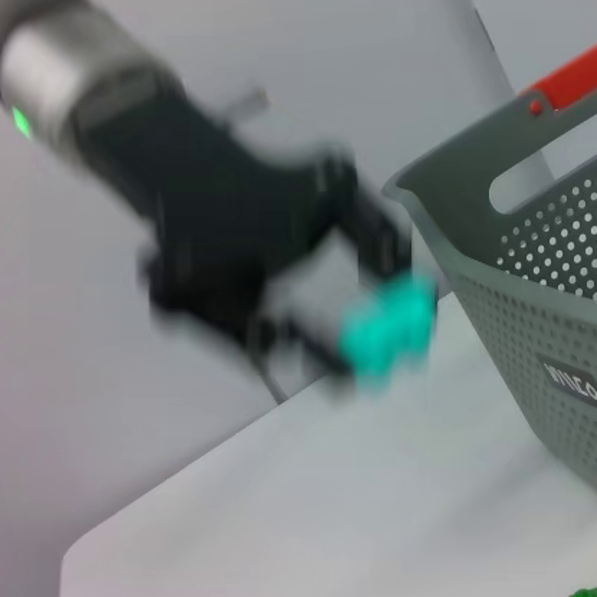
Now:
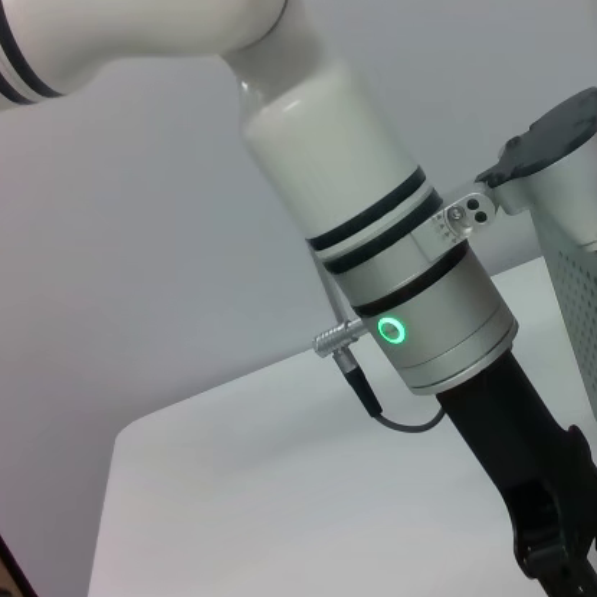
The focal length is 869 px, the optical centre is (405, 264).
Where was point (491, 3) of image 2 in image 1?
[357, 51]
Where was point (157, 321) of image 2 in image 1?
[82, 432]
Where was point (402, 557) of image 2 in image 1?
out of view
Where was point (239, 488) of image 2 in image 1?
[193, 586]
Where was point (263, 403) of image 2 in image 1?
[207, 493]
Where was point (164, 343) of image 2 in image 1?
[94, 453]
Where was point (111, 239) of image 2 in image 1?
[18, 358]
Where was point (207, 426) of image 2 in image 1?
[153, 529]
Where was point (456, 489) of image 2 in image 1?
[412, 535]
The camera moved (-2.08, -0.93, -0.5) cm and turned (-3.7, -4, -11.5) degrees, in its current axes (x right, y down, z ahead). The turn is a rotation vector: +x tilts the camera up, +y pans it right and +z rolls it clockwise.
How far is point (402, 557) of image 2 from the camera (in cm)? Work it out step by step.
Same point in image 1: out of view, so can't triangulate
Depth ≈ 51.6 cm
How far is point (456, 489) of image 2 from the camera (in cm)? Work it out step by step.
Same point in image 1: (412, 535)
Lens distortion: small
With the camera's turn undone = (412, 535) rotated by (3.7, 4, 11.5) degrees = (424, 477)
Disparity in x = 424 - 456 = -32 px
Pixels from centre = 424 - 405 = 19 px
Depth = (focal length × move right - pixels from centre × move ahead) / disparity = (869 × (-2.08) - 19 × (-0.5)) / (-32) = (-1807.52 - (-9.5)) / (-32) = -1798.02 / (-32) = 56.2 cm
